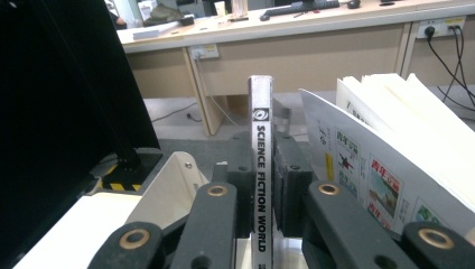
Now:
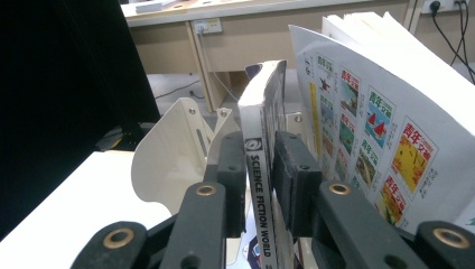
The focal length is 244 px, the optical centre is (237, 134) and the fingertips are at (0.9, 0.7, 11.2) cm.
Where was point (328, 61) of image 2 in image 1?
[352, 142]
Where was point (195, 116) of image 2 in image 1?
[191, 170]
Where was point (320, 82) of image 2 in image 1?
[340, 158]
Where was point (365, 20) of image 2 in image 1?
[389, 86]
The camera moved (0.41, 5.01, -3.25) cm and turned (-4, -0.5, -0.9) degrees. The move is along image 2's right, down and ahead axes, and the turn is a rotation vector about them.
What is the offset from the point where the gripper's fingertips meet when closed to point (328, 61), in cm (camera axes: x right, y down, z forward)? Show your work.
In image 1: (352, 142)
Lens distortion: small
With the camera's turn undone = (352, 142) rotated by (4, 0.5, 0.9) degrees = (355, 127)
Parallax in y = 127 − 61 = 66 px
Pixels from centre = 127 − 134 = -7 px
Depth = (focal length × move down − pixels from centre × move ahead) / parallax = (244 × 5.01 − (-7) × (-3.25)) / 66 = (1222.44 − 22.75) / 66 = 1199.69 / 66 = 18.2 cm
Right of the camera = (x − centre x) × depth / focal length = (328 − 237) × 18.2 / 244 = 6.8 cm
Down from the camera = (y − centre y) × depth / focal length = (61 − 134) × 18.2 / 244 = -5.4 cm
Offset = (right, down, depth) − fingertips = (6.8, -5.4, 18.2) − (0.9, 0.7, 11.2) = (5.9, -6.1, 7.0) cm
Would the fingertips close on that exact spot? no
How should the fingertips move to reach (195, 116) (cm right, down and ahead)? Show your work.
In image 1: (191, 170)
Lens distortion: small
With the camera's turn undone = (191, 170) rotated by (4, 0.5, 0.9) degrees = (193, 152)
Parallax in y = 152 − 116 = 36 px
Pixels from centre = 152 − 134 = 18 px
Depth = (focal length × move down − pixels from centre × move ahead) / parallax = (244 × 5.01 − 18 × (-3.25)) / 36 = (1222.44 − (-58.5)) / 36 = 1280.94 / 36 = 35.6 cm
Right of the camera ≈ -6.1 cm
Down from the camera ≈ -2.8 cm
Offset = (right, down, depth) − fingertips = (-6.1, -2.8, 35.6) − (0.9, 0.7, 11.2) = (-7.0, -3.5, 24.4) cm
Would the fingertips close on that exact spot? no
